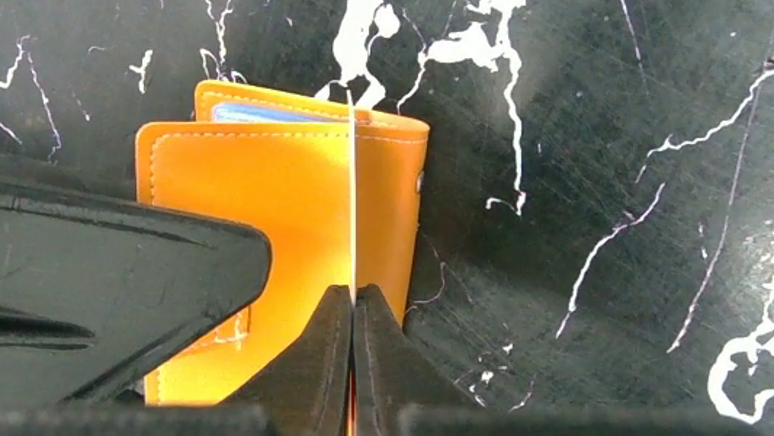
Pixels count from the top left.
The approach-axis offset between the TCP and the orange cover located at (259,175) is 28 millimeters.
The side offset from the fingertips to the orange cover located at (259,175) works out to 23 millimeters left.
